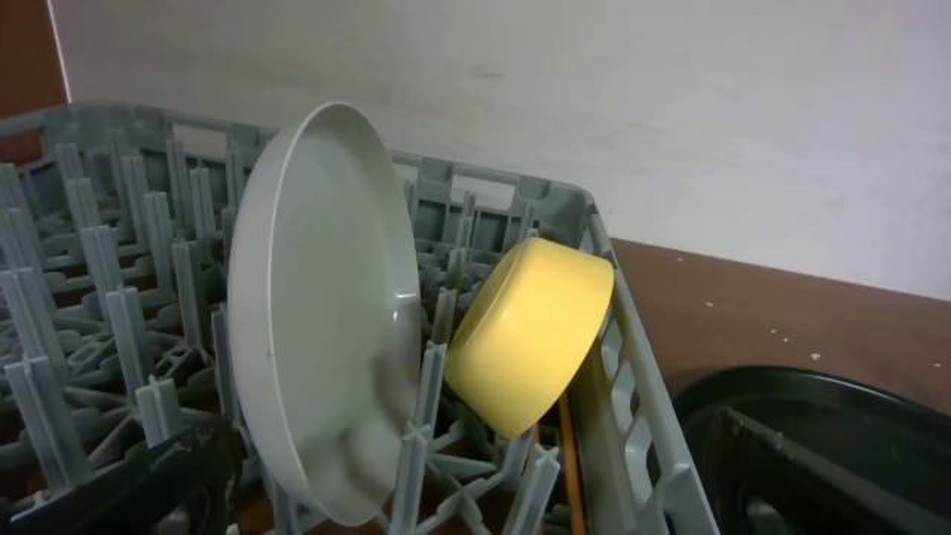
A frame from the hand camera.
Query: Could you estimate how far the plate at [321, 277] is from the camera (centimetres)? Leave out the unit.
Result: 23.8
Query: Left or right: which way must the jaws travel to line up with the plate at [321, 277]?
Result: left
